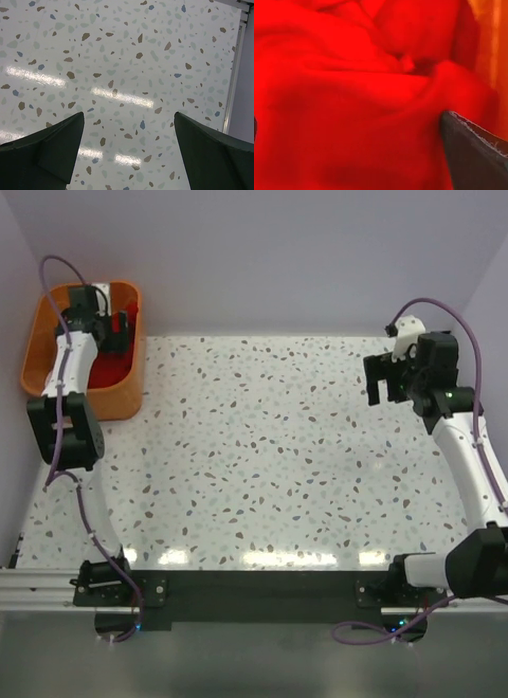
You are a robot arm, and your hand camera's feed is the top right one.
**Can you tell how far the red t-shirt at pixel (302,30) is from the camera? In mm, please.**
155 mm

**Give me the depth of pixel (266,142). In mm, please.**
154 mm

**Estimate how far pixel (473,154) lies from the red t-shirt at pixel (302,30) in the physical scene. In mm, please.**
98 mm

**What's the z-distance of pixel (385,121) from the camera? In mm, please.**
147 mm

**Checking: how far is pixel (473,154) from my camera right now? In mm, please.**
109 mm

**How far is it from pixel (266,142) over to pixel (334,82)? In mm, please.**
45 mm

